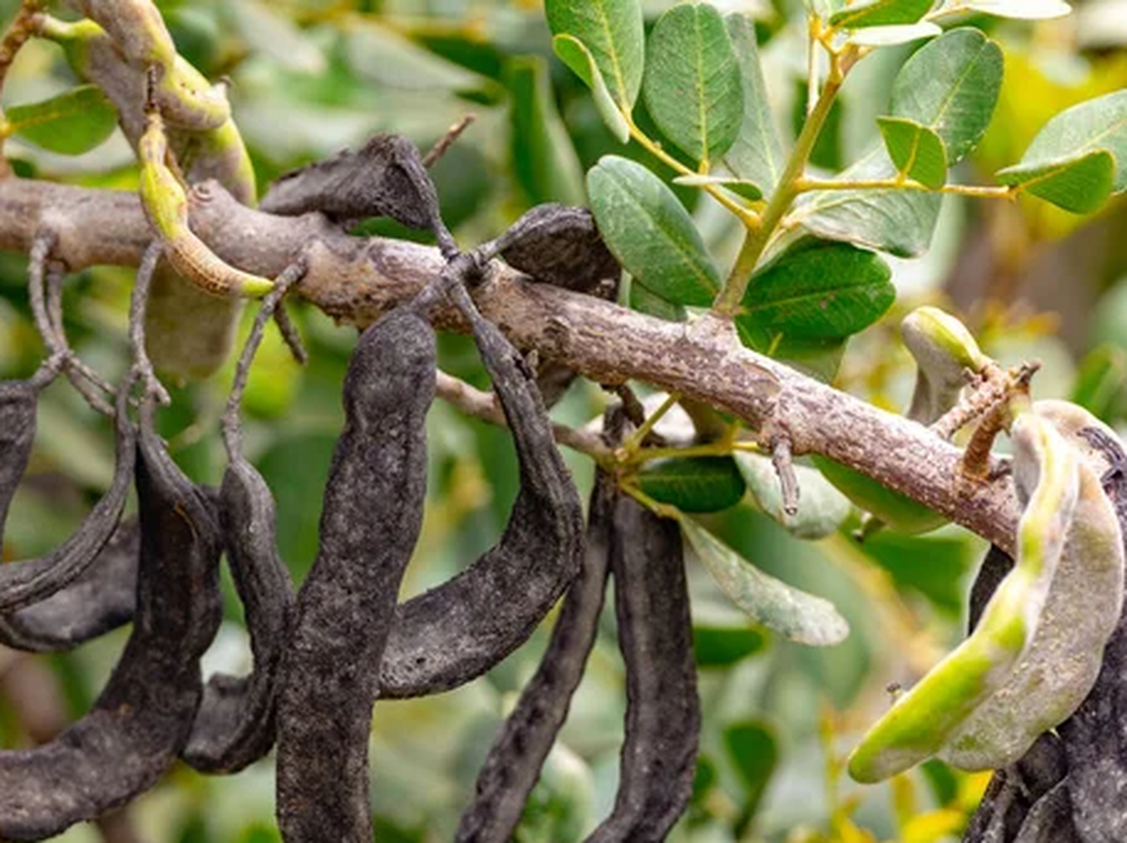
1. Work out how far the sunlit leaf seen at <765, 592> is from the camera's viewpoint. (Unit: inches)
29.2 inches
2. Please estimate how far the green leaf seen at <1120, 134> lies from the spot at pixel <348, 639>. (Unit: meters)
0.220 meters
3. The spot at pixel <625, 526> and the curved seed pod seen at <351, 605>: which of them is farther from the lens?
the spot at pixel <625, 526>
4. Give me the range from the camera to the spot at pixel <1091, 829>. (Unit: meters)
0.628 meters
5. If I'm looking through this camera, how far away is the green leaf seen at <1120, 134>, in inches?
26.6 inches
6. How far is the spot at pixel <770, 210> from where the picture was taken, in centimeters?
67.4 centimeters
